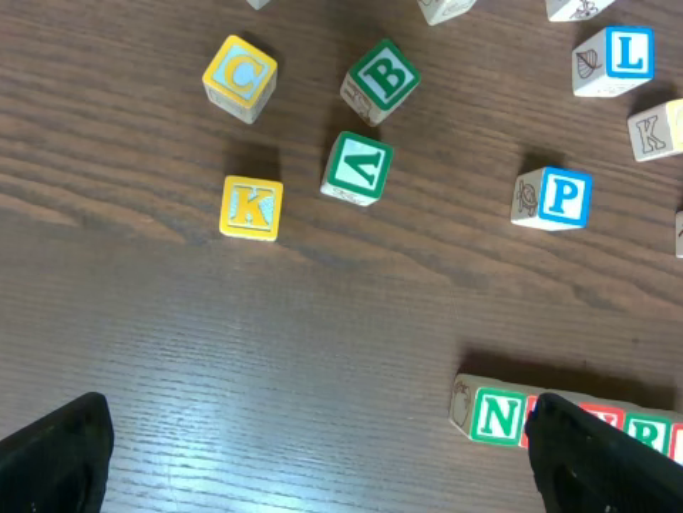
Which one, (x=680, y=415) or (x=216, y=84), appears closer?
(x=216, y=84)

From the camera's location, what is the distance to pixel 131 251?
256 millimetres

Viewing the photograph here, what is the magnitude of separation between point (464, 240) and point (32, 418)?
0.886 feet

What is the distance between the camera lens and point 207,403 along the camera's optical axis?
0.859 ft

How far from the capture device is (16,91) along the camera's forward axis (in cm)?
24.6

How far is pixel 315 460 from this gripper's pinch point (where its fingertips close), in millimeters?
197

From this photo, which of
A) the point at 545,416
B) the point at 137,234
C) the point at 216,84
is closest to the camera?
the point at 545,416

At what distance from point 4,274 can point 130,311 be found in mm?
71

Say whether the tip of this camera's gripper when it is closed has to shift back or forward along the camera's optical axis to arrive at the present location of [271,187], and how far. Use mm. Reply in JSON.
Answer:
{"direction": "forward", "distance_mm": 144}

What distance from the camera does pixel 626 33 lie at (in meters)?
0.274

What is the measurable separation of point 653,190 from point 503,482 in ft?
0.692

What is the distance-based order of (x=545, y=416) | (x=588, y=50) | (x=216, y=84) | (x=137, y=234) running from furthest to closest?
(x=588, y=50) > (x=137, y=234) > (x=216, y=84) > (x=545, y=416)

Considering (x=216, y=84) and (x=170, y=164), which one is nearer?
(x=216, y=84)

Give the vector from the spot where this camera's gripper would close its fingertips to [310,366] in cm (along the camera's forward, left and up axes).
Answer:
(17.7, 1.2, -3.1)

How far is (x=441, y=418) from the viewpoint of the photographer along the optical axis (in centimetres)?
28.5

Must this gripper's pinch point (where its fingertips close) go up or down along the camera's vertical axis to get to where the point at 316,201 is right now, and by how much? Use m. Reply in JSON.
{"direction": "up", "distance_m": 0.066}

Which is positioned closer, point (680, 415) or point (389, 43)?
point (389, 43)

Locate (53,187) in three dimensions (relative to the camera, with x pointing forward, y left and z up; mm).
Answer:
(249, 162, 39)

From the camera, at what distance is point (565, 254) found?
0.981ft

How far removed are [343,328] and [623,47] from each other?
229 millimetres

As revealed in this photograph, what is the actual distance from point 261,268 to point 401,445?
13.6cm

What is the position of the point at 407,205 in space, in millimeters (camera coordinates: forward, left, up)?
(283, -39, 30)

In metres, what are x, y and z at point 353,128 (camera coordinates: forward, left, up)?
(0.278, -0.007, 0.076)

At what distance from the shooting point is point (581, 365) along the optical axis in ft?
0.985

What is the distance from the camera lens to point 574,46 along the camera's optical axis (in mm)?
302

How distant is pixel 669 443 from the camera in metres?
0.275

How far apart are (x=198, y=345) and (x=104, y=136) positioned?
130mm
